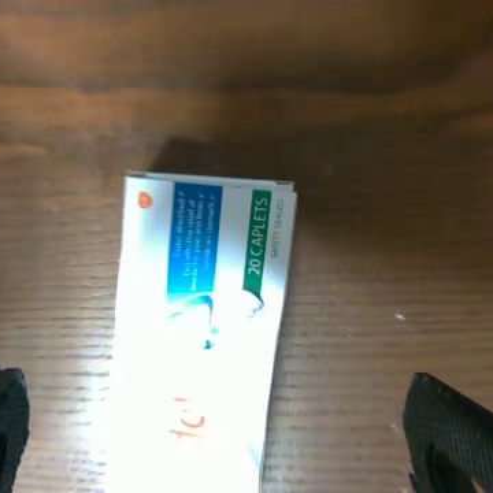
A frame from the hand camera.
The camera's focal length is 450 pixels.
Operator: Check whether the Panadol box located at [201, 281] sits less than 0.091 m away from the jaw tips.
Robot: Yes
